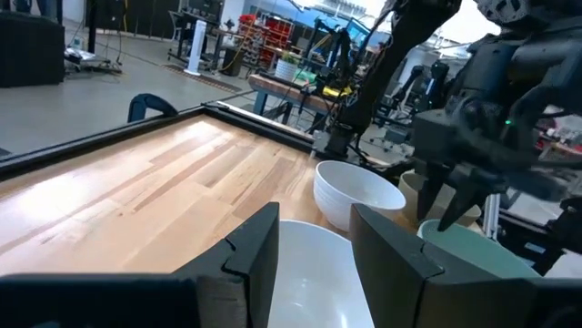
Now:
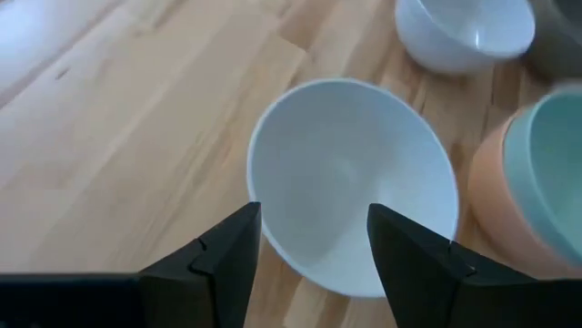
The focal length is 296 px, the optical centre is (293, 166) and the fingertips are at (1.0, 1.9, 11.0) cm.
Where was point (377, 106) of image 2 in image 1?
[318, 240]
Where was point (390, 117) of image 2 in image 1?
[327, 247]
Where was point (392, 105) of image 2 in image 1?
[329, 237]
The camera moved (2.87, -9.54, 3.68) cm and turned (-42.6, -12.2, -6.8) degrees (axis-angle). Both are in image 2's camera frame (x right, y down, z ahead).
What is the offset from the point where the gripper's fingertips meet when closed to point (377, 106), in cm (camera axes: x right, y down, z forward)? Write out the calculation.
In image 1: (318, 240)
Lens distortion: small
Corrected for the turn = (318, 240) rotated by (42.6, 12.2, 6.8) degrees = (397, 10)
Disparity in y = 10 − 106 = -96 px
Pixels from centre = 10 − 166 = -156 px
Depth = (focal length × move down − pixels from centre × move ahead) ÷ disparity = (296 × (-9.54) − (-156) × 3.68) ÷ (-96) = (-2823.84 − (-574.08)) ÷ (-96) = -2249.76 ÷ (-96) = 23.4 cm
Right of the camera = (x − centre x) × depth ÷ focal length = (377 − 293) × 23.4 ÷ 296 = 6.6 cm
Down from the camera = (y − centre y) × depth ÷ focal length = (106 − 166) × 23.4 ÷ 296 = -4.7 cm
From the fingertips = (right, down, depth) − fingertips = (6.6, -4.7, 23.4) − (1.0, 1.9, 11.0) = (5.6, -6.6, 12.4) cm
Between the fingers? no
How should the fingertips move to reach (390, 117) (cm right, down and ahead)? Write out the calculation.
In image 1: (327, 247)
Lens distortion: small
Corrected for the turn = (327, 247) rotated by (42.6, 12.2, 6.8) degrees = (406, 20)
Disparity in y = 20 − 117 = -97 px
Pixels from centre = 20 − 166 = -146 px
Depth = (focal length × move down − pixels from centre × move ahead) ÷ disparity = (296 × (-9.54) − (-146) × 3.68) ÷ (-97) = (-2823.84 − (-537.28)) ÷ (-97) = -2286.56 ÷ (-97) = 23.6 cm
Right of the camera = (x − centre x) × depth ÷ focal length = (390 − 293) × 23.6 ÷ 296 = 7.7 cm
Down from the camera = (y − centre y) × depth ÷ focal length = (117 − 166) × 23.6 ÷ 296 = -3.9 cm
From the fingertips = (right, down, depth) − fingertips = (7.7, -3.9, 23.6) − (1.0, 1.9, 11.0) = (6.7, -5.8, 12.6) cm
Between the fingers? no
